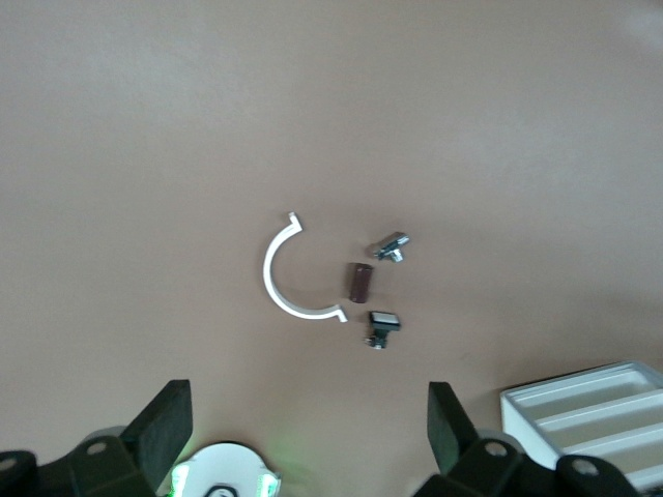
How far is the point at column 352, row 171 from the point at column 416, row 32?
(A) 66.0 centimeters
(B) 12.6 centimeters
(C) 38.0 centimeters
(D) 21.9 centimeters
Answer:
(D) 21.9 centimeters
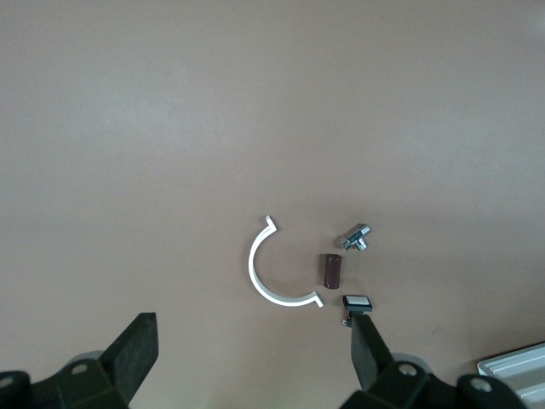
How far is the point at column 490, row 51 from the point at column 249, row 250?
(A) 105.1 centimeters
(B) 56.5 centimeters
Answer:
(B) 56.5 centimeters
